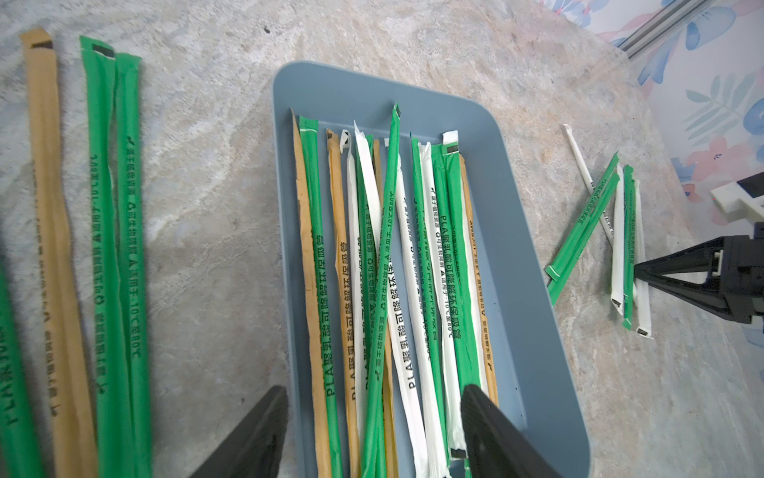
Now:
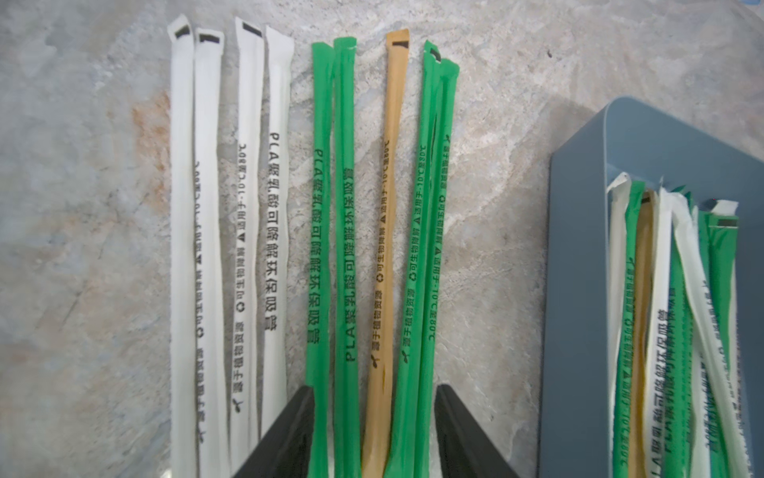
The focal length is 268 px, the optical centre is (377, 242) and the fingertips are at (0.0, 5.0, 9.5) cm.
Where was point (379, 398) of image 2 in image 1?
[68, 444]
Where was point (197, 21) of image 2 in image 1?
out of view
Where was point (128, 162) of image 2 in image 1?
out of view
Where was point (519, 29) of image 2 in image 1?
[225, 9]
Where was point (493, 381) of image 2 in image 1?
[239, 366]
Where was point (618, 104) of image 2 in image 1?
[290, 69]
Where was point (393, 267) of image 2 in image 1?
[80, 296]
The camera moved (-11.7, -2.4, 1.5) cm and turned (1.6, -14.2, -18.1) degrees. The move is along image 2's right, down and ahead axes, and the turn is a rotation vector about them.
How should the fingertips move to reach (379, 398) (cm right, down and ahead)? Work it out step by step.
In image 1: (68, 444)
Lens distortion: small
Corrected for the turn = (68, 444) rotated by (-1.6, 14.2, 18.1) degrees = (152, 334)
Shift in x = 152 − 379 = -227 px
Pixels from centre = 152 − 377 = -225 px
Depth = (focal length × move right − pixels from centre × move ahead) ÷ shift = (268 × (-11.7) − (-225) × 1.5) ÷ (-227) = (-3135.6 − (-337.5)) ÷ (-227) = -2798.1 ÷ (-227) = 12.3 cm
Right of the camera ≈ 0.1 cm
Down from the camera ≈ 6.7 cm
Offset = (right, down, depth) − fingertips = (0.1, 6.7, 12.3) − (0.0, 5.0, 9.5) = (0.1, 1.7, 2.8) cm
Would the fingertips close on that exact spot? no
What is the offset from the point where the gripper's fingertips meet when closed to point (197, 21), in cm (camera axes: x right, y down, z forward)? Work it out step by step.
In image 1: out of view, so can't triangulate
Depth ≈ 14.5 cm
Right of the camera ≈ -9.7 cm
Down from the camera ≈ -11.2 cm
Offset = (right, down, depth) − fingertips = (-9.7, -11.2, 14.5) − (0.0, 5.0, 9.5) = (-9.7, -16.2, 5.0) cm
Would the fingertips close on that exact spot? no
